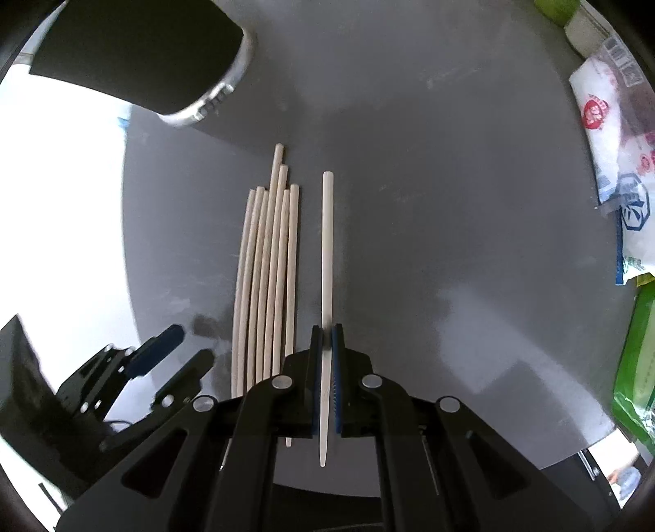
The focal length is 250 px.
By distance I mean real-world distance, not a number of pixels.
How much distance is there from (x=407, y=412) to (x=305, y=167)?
136 mm

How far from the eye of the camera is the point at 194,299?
0.180m

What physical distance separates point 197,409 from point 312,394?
3.8 cm

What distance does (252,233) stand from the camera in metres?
0.154

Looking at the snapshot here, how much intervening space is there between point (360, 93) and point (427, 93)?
42 mm

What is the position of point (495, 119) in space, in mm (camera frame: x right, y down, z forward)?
(103, -92, 105)

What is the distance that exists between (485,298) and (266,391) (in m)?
0.123

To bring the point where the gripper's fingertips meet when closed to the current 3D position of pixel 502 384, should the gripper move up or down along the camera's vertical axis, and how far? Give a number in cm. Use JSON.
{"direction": "down", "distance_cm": 3.8}

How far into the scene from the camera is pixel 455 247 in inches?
4.89

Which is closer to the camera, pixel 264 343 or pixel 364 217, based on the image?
pixel 364 217

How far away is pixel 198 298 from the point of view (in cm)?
17.8

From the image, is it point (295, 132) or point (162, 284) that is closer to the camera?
point (295, 132)

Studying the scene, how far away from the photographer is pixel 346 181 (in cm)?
13.7

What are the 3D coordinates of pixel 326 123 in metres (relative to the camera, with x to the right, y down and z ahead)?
(0.001, -0.091, 0.135)

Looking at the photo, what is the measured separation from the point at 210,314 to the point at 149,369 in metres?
0.069

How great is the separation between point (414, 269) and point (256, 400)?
103 millimetres

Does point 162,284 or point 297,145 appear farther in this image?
point 162,284

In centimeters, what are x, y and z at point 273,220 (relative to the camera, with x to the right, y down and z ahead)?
(-3.1, -3.1, 15.0)

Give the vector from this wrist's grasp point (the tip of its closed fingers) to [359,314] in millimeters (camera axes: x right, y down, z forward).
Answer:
(19, -12, 15)

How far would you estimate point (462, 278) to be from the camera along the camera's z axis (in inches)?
4.91

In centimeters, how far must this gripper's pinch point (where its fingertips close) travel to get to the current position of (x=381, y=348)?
3.7

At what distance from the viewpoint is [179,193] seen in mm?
173

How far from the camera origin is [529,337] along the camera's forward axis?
0.115m

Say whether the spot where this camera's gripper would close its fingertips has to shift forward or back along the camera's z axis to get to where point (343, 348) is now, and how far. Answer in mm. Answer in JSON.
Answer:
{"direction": "back", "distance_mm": 27}

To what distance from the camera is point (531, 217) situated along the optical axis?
107 mm
